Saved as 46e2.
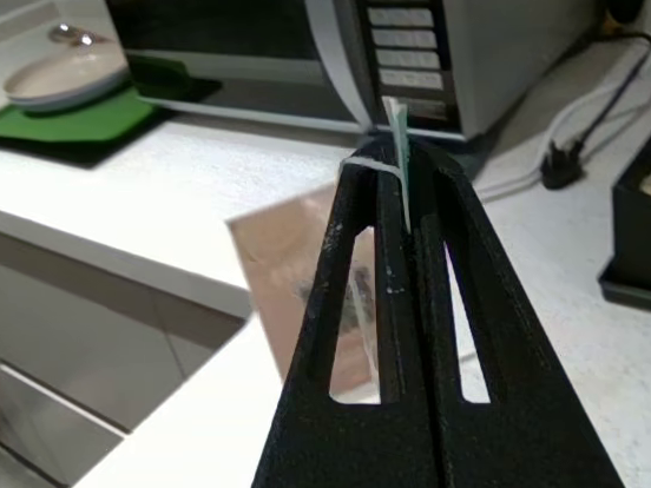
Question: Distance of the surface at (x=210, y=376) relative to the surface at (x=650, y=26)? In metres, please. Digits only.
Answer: 0.638

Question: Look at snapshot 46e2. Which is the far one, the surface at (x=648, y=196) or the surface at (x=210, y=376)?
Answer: surface at (x=210, y=376)

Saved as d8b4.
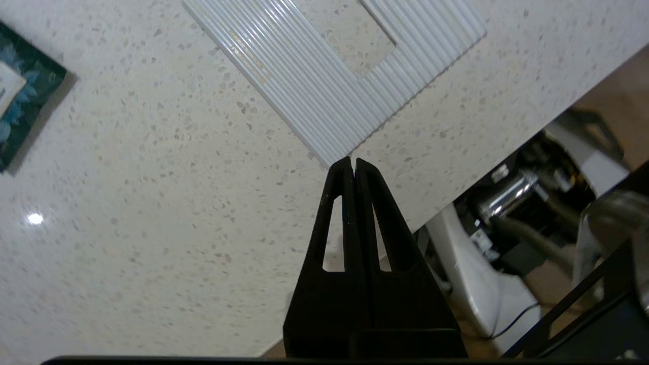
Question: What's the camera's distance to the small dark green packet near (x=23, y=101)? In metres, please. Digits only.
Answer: 0.182

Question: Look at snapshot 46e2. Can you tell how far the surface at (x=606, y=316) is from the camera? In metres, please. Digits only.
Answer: 0.513

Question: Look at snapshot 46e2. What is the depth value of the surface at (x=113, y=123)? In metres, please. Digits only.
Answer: 0.942

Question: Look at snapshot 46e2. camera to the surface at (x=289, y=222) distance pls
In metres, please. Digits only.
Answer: 0.429

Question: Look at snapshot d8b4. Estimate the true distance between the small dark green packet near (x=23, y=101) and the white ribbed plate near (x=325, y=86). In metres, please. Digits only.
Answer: 0.167

